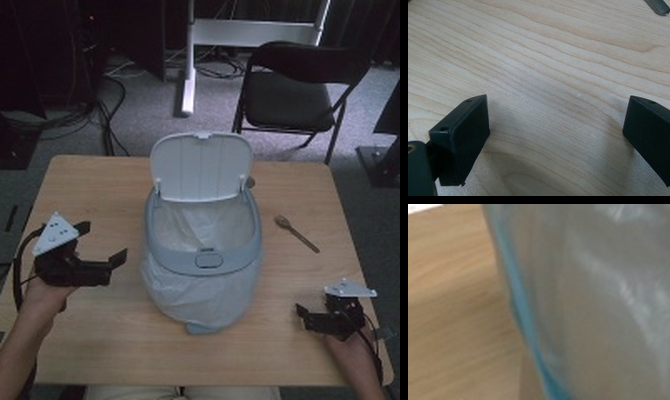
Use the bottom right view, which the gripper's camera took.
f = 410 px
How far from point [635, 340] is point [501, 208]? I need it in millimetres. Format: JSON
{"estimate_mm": 101}
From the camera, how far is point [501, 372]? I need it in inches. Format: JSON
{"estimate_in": 13.8}
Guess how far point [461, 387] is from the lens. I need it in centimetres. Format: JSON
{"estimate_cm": 33.4}
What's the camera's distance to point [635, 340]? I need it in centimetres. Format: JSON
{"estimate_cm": 16.0}
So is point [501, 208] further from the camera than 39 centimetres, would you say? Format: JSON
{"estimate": false}
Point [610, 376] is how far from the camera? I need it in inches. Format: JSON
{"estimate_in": 7.0}
